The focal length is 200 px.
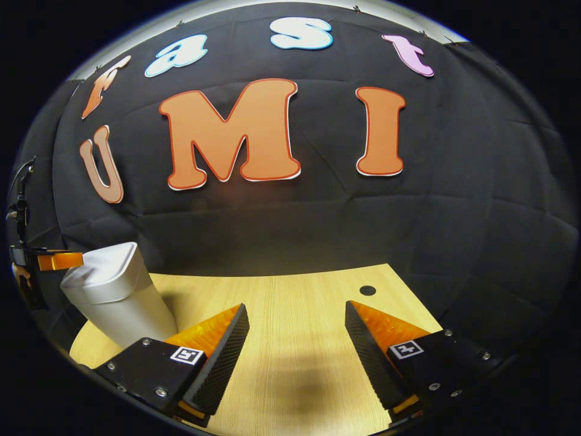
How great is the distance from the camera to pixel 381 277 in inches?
24.53

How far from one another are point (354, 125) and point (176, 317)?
816 millimetres

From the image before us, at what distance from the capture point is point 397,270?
71.1cm

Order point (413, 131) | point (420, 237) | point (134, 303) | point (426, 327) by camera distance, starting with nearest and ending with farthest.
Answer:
1. point (134, 303)
2. point (426, 327)
3. point (413, 131)
4. point (420, 237)

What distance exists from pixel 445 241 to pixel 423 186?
0.300 meters

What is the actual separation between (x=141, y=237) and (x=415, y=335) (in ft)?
2.522

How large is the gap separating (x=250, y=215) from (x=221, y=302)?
33.5cm

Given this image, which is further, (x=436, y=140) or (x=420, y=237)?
(x=420, y=237)

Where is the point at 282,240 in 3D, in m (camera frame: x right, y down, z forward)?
(-0.023, 0.079, 0.589)

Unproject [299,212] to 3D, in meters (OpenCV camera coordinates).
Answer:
(0.025, -0.017, 0.545)

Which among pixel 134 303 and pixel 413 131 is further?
pixel 413 131

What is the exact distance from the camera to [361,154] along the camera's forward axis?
47.6 cm

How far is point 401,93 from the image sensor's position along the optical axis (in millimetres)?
388

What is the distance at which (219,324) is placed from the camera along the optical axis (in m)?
0.108

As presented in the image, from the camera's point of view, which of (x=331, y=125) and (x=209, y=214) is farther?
(x=209, y=214)

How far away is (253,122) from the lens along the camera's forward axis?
408mm

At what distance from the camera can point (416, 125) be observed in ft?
1.429

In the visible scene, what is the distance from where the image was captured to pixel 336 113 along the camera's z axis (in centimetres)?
41.9

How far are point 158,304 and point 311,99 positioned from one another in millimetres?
688

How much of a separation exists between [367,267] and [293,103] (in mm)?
676

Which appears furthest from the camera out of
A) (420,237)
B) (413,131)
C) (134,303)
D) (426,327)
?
(420,237)

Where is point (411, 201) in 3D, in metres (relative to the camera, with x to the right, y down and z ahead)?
(0.406, -0.066, 0.558)

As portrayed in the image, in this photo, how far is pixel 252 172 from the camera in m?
0.470
